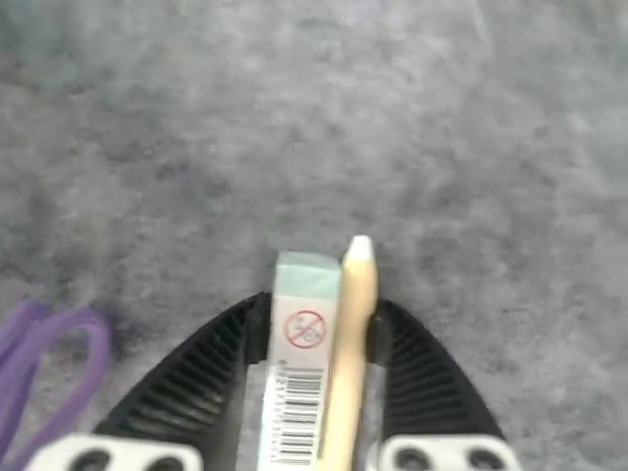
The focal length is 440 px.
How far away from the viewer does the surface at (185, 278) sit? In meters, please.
0.122m.

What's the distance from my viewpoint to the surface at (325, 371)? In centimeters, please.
11.4cm.

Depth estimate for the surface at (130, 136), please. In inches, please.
4.6in.

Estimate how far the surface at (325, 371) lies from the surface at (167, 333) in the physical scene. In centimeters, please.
4.7cm.

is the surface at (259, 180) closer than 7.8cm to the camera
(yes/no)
No.

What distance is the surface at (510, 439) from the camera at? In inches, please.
4.9in.

